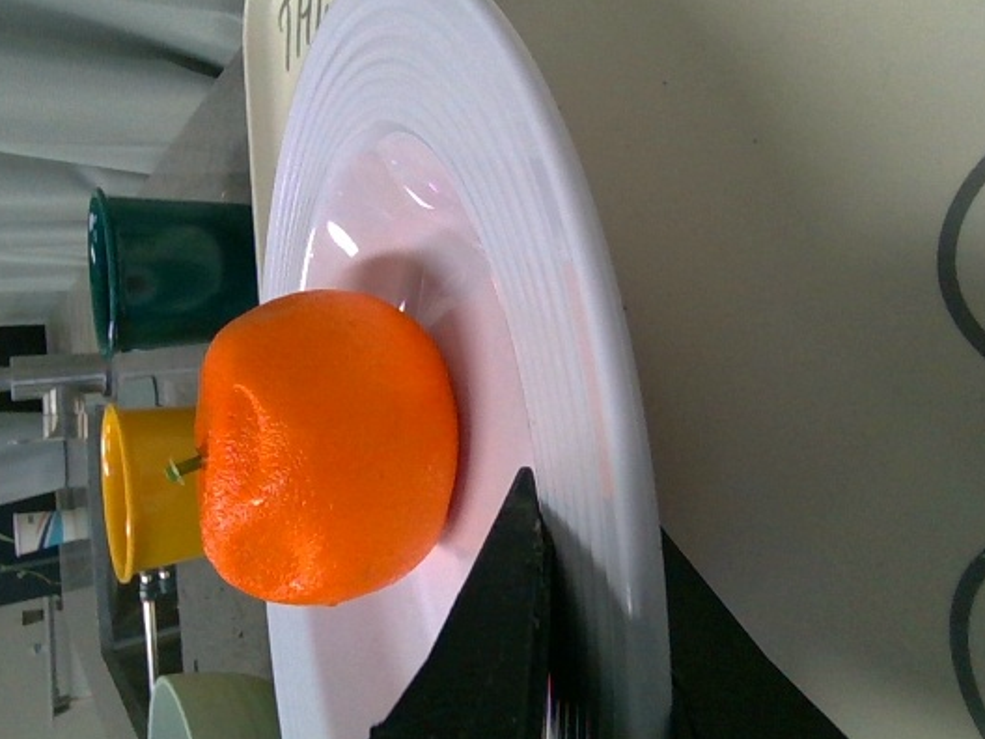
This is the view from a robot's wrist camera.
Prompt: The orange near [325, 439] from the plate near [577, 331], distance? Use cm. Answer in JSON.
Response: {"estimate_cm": 8.9}

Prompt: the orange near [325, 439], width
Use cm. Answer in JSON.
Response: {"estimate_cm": 5.7}

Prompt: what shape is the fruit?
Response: round, slightly flattened

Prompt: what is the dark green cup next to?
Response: the dark green cup is next to a yellow cup.

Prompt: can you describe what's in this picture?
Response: a sideways view of an orange citrus fruit with a bit of green stem on a white plate, with black gripper jaws at the plate's rim and a few colored cups behind it.

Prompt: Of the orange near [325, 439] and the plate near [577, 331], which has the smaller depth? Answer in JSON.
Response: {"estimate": "plate"}

